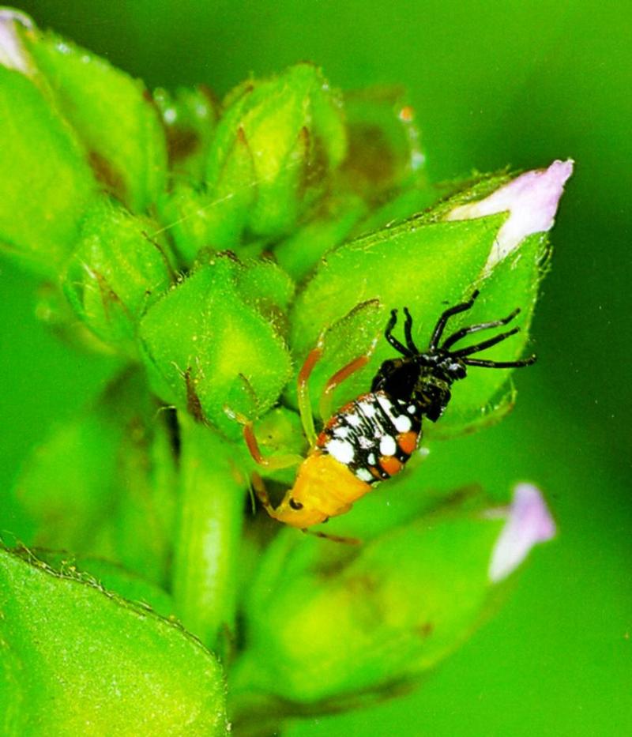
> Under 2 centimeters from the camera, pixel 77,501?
nope
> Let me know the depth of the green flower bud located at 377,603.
5.1 centimeters
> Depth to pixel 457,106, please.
6.3 centimeters
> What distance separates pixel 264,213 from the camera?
4.8 centimeters
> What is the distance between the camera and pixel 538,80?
6.3 centimeters
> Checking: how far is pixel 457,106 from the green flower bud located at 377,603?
2.0 centimeters
